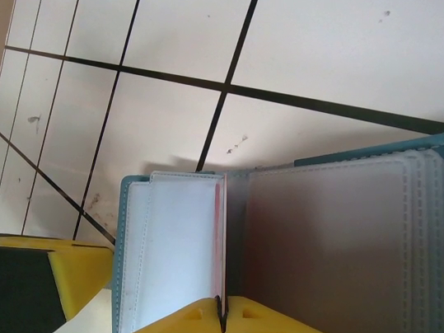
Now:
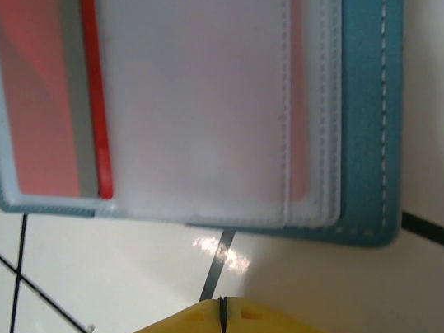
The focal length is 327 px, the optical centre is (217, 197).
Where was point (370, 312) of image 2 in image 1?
out of view
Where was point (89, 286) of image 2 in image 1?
out of view
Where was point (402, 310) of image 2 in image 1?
out of view
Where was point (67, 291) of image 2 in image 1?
out of view
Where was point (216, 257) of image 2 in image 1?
out of view
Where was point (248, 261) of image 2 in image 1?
out of view
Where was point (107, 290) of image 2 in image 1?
out of view
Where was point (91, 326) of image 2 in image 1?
out of view
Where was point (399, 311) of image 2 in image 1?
out of view
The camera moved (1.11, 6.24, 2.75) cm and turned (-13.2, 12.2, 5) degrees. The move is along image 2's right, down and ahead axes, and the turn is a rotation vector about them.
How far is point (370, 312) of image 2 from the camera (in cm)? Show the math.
In image 1: out of view, so can't triangulate
Estimated depth ≈ 8.2 cm
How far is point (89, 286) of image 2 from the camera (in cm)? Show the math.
In image 1: out of view, so can't triangulate
Estimated depth ≈ 13.7 cm
